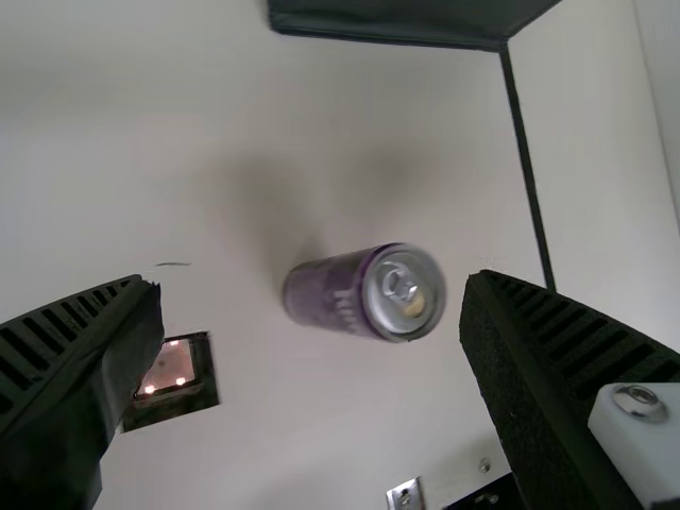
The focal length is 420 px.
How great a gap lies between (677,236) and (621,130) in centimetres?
18.5

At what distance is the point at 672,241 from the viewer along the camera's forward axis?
0.597 m

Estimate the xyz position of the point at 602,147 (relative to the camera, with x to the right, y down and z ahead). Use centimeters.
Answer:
(35.2, -13.5, 54.9)

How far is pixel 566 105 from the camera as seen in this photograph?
0.525m

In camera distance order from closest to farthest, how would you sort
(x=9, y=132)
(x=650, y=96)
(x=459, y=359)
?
(x=9, y=132) → (x=459, y=359) → (x=650, y=96)

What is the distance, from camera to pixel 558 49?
1.733ft

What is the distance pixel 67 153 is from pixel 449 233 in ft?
1.125

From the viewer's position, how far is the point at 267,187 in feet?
1.165

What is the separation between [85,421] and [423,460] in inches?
15.13

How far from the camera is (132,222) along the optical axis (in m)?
0.310

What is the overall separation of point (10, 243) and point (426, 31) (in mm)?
410

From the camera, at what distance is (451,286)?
0.426 m

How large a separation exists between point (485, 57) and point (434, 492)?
467mm

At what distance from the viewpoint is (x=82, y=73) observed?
30.4 cm

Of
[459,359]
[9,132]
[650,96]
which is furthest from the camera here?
[650,96]

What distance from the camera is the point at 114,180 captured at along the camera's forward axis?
1.008ft

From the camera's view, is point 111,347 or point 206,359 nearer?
point 111,347

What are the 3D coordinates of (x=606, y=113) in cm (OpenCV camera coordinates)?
(36.2, -18.4, 55.9)

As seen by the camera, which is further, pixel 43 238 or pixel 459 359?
pixel 459 359

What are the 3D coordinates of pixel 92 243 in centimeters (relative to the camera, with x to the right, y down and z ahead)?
(-17.9, -0.3, 29.8)

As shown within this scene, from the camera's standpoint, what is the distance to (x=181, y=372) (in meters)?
0.315

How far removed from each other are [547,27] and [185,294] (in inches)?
21.26

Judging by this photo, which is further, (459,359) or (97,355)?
(459,359)
